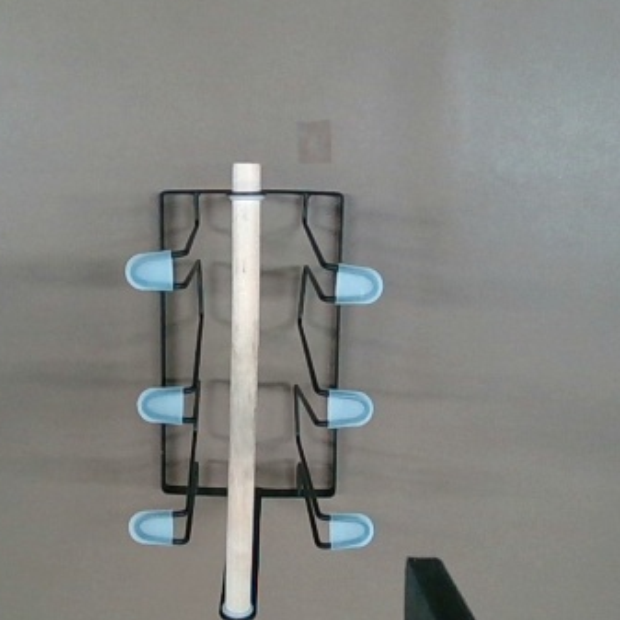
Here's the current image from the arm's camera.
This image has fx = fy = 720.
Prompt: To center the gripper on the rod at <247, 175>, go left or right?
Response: I'd say right.

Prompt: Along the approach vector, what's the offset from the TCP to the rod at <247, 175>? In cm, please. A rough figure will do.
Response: 19 centimeters from the fingertips.

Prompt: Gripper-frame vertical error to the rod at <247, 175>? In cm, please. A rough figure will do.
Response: The gripper should go 11 centimeters up.

